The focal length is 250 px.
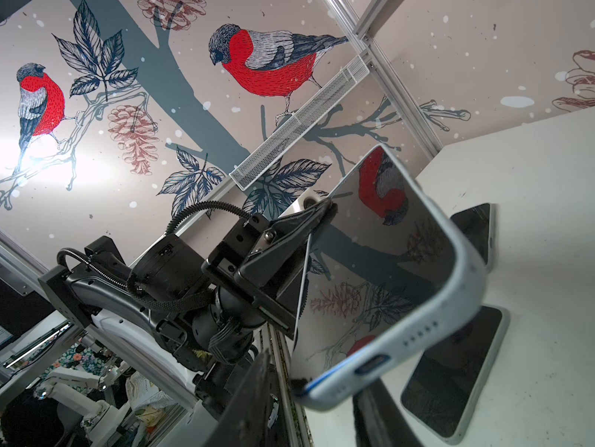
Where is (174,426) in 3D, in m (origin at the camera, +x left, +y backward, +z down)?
(0.344, -0.730, 0.532)

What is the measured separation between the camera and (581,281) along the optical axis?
0.835 ft

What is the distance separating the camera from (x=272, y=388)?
0.502m

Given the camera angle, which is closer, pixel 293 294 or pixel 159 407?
pixel 293 294

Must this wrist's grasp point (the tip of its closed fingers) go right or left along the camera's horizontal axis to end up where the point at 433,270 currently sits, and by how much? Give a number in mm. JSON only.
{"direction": "right", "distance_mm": 30}

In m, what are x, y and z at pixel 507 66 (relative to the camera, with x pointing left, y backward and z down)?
(-0.444, -0.503, -0.308)

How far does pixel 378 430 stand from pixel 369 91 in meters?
0.857

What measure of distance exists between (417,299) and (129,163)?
2.581 ft

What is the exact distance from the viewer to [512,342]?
26.4cm

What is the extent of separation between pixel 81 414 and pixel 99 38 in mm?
1291

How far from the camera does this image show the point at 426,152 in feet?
2.680

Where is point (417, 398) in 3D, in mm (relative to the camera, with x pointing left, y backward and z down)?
(-141, -288, 190)

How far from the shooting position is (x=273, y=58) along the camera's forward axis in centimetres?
71.4

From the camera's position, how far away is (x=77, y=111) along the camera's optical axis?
64.5 cm

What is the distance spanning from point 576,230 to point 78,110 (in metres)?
0.991

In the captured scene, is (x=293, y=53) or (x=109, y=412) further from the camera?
(x=109, y=412)

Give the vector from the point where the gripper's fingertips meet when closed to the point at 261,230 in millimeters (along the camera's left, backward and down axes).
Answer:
(38, -137, -44)

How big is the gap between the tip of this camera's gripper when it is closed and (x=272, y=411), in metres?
0.442

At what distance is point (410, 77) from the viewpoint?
2.335 ft

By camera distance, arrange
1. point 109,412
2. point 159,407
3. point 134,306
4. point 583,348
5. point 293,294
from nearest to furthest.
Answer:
point 293,294 → point 583,348 → point 134,306 → point 159,407 → point 109,412

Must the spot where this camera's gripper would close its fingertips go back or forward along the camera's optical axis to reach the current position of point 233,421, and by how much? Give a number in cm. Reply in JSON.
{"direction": "back", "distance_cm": 3.1}

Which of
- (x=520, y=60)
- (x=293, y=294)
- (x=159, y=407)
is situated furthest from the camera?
(x=159, y=407)

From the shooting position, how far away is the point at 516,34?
18.00 inches

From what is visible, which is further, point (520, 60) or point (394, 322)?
point (520, 60)

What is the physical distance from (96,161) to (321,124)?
1.978 ft

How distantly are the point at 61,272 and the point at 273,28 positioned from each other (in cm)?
71.8

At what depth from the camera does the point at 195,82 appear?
0.687m
